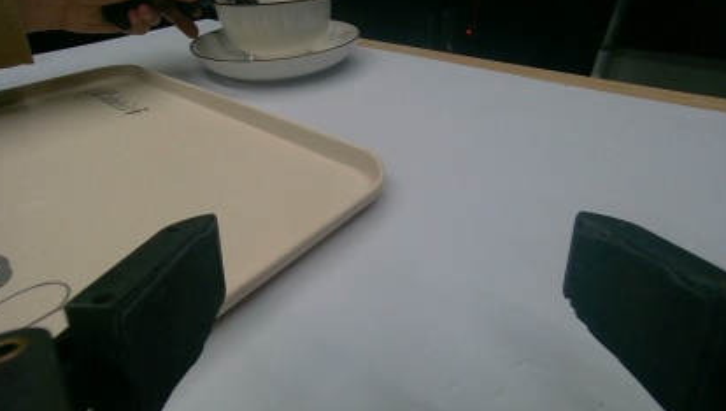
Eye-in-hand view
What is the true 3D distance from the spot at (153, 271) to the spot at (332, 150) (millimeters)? 190 mm
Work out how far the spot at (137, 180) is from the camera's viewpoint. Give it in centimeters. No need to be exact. 24 cm
